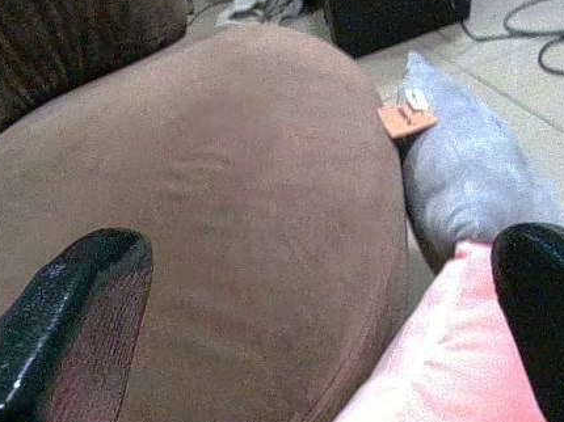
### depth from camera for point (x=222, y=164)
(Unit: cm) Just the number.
46

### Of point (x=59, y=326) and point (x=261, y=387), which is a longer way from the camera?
point (x=261, y=387)

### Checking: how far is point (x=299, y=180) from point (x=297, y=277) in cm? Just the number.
9

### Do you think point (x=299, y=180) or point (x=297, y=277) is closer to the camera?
point (x=297, y=277)

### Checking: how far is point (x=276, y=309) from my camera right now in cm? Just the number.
36

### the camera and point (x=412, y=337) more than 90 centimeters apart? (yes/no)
No

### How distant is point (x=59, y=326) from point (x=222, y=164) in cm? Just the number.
39

